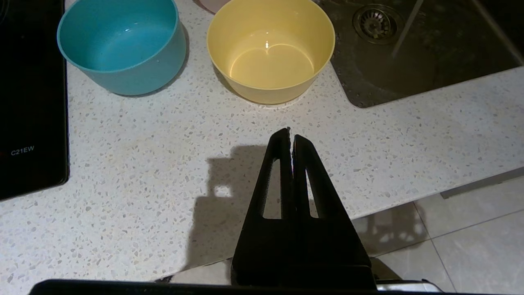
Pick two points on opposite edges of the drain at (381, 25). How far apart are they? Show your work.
Physical size ≈ 5.9 cm
Edges: (355, 12), (399, 34)
Size in the image = √((399 − 355)² + (34 − 12)²) = 49 px
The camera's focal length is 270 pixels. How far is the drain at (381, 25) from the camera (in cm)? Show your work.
Distance from the camera = focal length × physical size ÷ size in the image = 270 × 5.9 ÷ 49 = 32.5 cm
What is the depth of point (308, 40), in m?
0.29
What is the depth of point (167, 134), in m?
0.28
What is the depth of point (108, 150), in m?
0.28
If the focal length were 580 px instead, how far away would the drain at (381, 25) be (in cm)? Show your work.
Distance from the camera = focal length × physical size ÷ size in the image = 580 × 5.9 ÷ 49 = 69.8 cm
